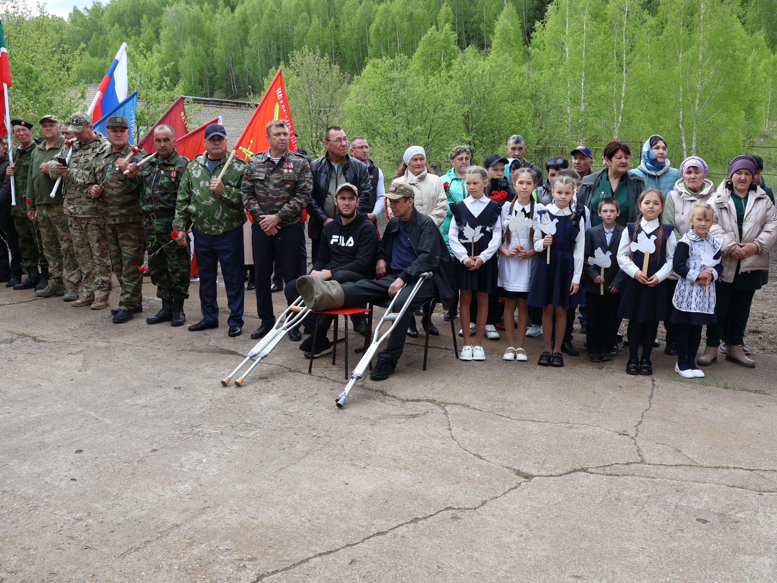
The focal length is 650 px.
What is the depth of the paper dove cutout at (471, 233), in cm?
602.3
